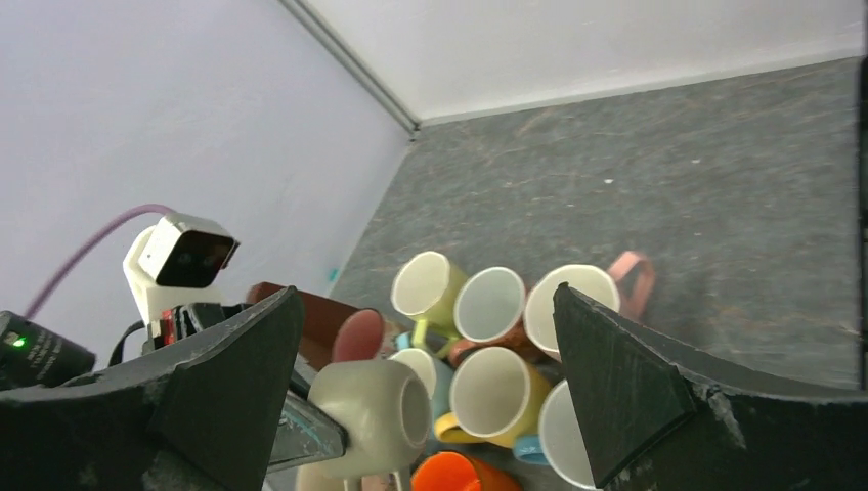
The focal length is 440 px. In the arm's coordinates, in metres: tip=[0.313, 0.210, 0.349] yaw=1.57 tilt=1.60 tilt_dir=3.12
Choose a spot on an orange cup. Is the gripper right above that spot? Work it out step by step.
Orange cup: at (450, 471)
Where the gripper would land: (683, 488)
Offset right in the picture ≈ -0.178 m
Offset up in the picture ≈ 0.026 m
Picture right, in the arm's axes = (cos(yaw), sin(yaw)) = (cos(1.57), sin(1.57)) = (0.001, 1.000)
Picture up, in the arm's axes = (-sin(yaw), cos(yaw)) = (-1.000, 0.001)
Move = offset right · picture right + offset up · picture up = -0.178 · (0.001, 1.000) + 0.026 · (-1.000, 0.001) = (-0.026, -0.178) m
Target = tip + move = (0.313, 0.210) + (-0.026, -0.178) = (0.287, 0.032) m
Length of the move = √((-0.026)² + (-0.178)²) = 0.180 m
Lined up (within 0.02 m)? 0.180 ≥ 0.02, so no
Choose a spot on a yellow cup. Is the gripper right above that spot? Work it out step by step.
Yellow cup: at (498, 391)
Where the gripper would land: (683, 488)
Offset right in the picture ≈ -0.109 m
Offset up in the picture ≈ 0.078 m
Picture right, in the arm's axes = (cos(yaw), sin(yaw)) = (cos(1.57), sin(1.57)) = (0.001, 1.000)
Picture up, in the arm's axes = (-sin(yaw), cos(yaw)) = (-1.000, 0.001)
Move = offset right · picture right + offset up · picture up = -0.109 · (0.001, 1.000) + 0.078 · (-1.000, 0.001) = (-0.078, -0.109) m
Target = tip + move = (0.313, 0.210) + (-0.078, -0.109) = (0.235, 0.101) m
Length of the move = √((-0.078)² + (-0.109)²) = 0.134 m
Lined up (within 0.02 m)? 0.134 ≥ 0.02, so no
